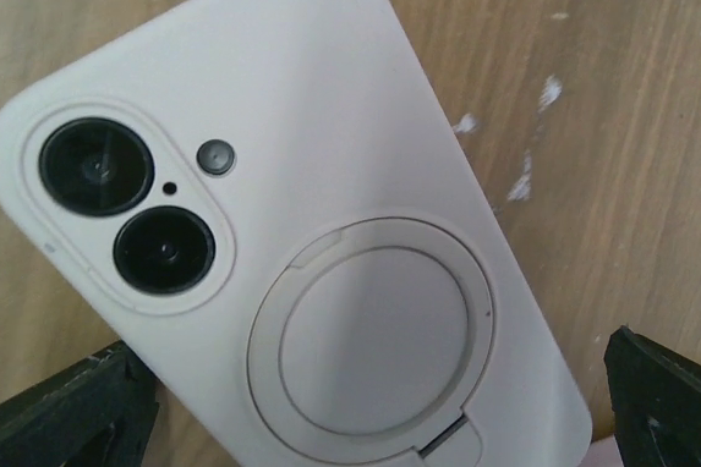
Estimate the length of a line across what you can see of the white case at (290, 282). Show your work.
True size ≈ 7.3 cm
Edges: (142, 357), (479, 188)
Size in the image = √((479 − 142)² + (357 − 188)²) = 377 px
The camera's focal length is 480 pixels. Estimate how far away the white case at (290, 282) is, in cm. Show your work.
Distance = focal length × true size / size in the image = 480 × 7.3 / 377 = 9.3 cm
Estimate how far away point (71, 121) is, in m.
0.07
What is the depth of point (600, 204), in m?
0.14
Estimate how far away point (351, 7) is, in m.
0.09
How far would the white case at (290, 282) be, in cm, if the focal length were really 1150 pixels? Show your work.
Distance = focal length × true size / size in the image = 1150 × 7.3 / 377 = 22.3 cm
